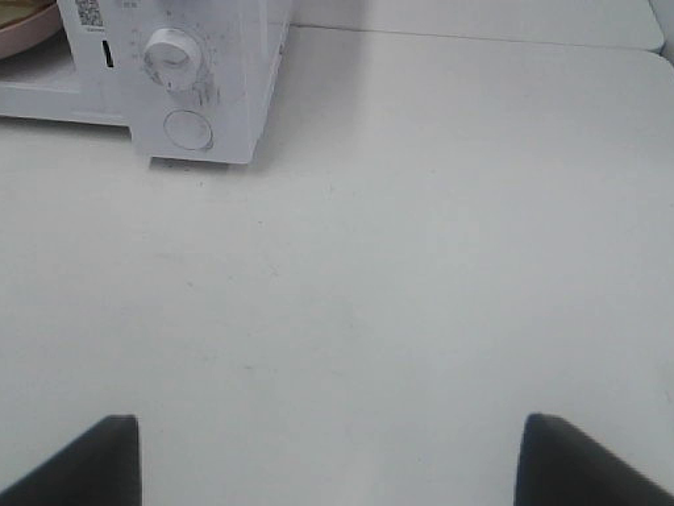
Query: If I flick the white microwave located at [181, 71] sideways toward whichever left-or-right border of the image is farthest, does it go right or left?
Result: Right.
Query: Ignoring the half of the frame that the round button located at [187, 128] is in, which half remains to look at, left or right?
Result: Right.
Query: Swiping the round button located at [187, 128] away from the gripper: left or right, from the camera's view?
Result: Left.
